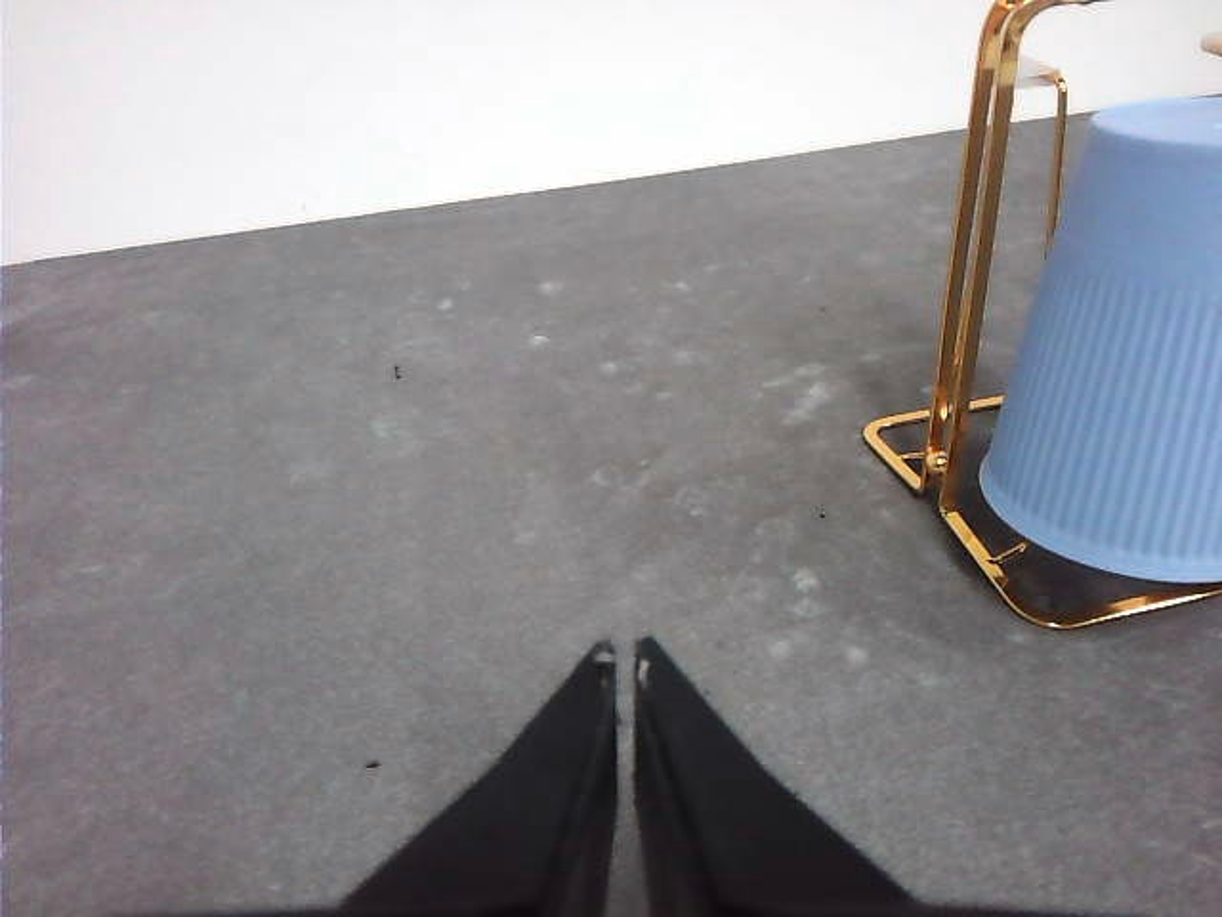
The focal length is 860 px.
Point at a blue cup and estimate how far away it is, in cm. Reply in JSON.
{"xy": [1100, 467], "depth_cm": 22.7}
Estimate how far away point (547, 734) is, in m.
0.095
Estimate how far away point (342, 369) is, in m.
0.460
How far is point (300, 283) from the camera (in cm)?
56.5
